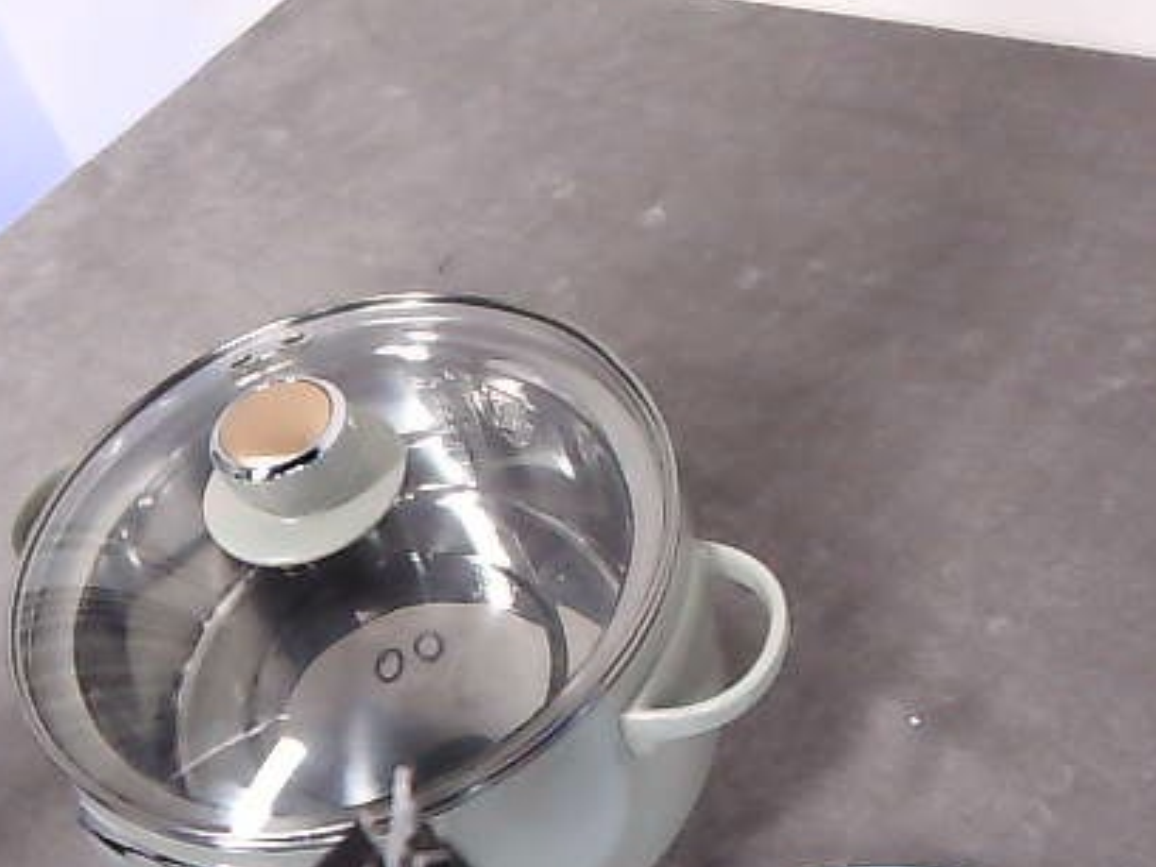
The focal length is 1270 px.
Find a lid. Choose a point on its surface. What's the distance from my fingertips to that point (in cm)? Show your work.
Where the fingertips would meet: at (392, 849), depth ≈ 13.4 cm
Lid: at (488, 477), depth ≈ 50.9 cm
Ahead = object depth - fingertip depth = 50.9 - 13.4 = 37.5 cm
Right of the fingertips ≈ 3.8 cm
Down from the fingertips ≈ -7.6 cm
Distance = sqrt(ahead^2 + right^2 + down^2) = sqrt(37.5^2 + 3.8^2 + (-7.6)^2) = 38.5 cm
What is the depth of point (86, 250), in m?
0.857
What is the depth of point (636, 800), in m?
0.422
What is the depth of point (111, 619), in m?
0.494
